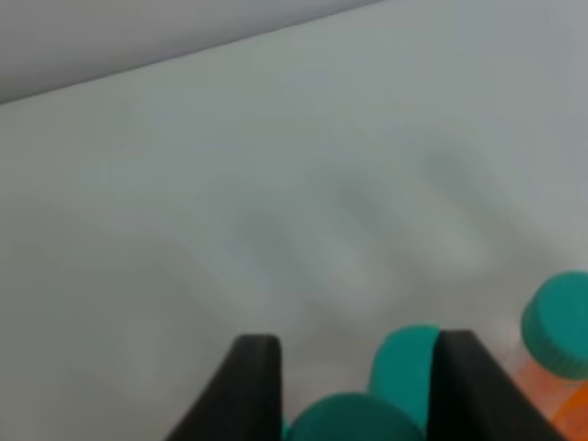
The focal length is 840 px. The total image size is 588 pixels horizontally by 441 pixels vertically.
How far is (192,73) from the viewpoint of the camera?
345 mm

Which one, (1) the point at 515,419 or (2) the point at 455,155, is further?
(2) the point at 455,155

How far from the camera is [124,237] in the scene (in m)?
0.300

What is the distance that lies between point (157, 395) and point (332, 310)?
63mm

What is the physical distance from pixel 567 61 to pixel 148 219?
0.188m

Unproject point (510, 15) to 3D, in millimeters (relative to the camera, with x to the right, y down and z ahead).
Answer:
(96, -91, 368)

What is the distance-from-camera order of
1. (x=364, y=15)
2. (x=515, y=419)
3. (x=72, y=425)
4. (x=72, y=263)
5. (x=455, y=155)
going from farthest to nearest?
1. (x=364, y=15)
2. (x=455, y=155)
3. (x=72, y=263)
4. (x=72, y=425)
5. (x=515, y=419)

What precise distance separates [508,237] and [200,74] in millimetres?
139

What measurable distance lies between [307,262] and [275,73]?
0.091m

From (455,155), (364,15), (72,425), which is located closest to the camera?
(72,425)

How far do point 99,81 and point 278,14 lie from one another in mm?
80

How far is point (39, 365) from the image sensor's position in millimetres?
273

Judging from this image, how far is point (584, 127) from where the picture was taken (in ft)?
1.098

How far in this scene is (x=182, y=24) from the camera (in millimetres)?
343

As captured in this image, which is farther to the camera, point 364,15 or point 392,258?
point 364,15

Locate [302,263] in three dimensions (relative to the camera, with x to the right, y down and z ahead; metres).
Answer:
(0.003, 0.015, 0.297)

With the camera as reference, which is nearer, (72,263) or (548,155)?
(72,263)

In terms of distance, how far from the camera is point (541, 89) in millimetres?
345

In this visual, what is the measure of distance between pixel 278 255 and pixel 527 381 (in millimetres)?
130

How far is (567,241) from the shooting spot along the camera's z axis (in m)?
0.305

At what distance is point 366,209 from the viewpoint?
0.311 metres

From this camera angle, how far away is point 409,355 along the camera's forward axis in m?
0.160

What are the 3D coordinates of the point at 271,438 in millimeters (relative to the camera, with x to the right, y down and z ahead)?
(-3, 27, 106)
